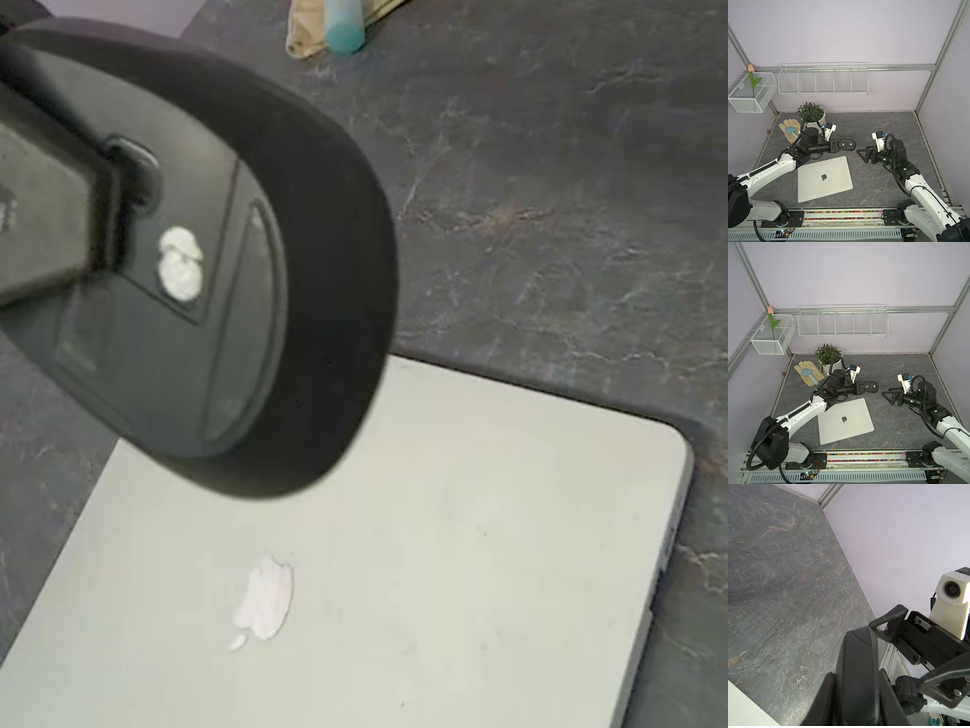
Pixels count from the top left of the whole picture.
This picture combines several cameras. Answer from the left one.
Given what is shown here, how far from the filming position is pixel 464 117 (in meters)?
0.467

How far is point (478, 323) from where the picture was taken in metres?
0.407

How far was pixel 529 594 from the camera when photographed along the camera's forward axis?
0.331 metres

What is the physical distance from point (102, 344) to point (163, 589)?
32.9 cm

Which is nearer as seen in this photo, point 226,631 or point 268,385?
point 268,385

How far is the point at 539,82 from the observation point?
44.4cm

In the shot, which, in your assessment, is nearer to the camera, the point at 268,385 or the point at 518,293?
the point at 268,385

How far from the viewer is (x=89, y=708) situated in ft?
1.464

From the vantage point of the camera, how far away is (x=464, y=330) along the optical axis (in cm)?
40.9

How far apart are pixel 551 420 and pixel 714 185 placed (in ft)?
0.362

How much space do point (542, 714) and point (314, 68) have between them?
0.393 metres

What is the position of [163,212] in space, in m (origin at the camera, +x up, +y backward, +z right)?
(0.021, -0.129, -0.029)

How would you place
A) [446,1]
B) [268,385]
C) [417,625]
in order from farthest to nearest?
[446,1]
[417,625]
[268,385]

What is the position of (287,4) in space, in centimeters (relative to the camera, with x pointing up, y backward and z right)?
(24.4, -63.3, -5.5)

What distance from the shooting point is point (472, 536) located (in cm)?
35.5

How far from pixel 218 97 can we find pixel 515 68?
36.5 centimetres

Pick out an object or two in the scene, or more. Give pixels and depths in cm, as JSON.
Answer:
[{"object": "small dark stub", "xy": [131, 164], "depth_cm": 13.1}]

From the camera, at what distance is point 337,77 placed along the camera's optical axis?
1.809 ft
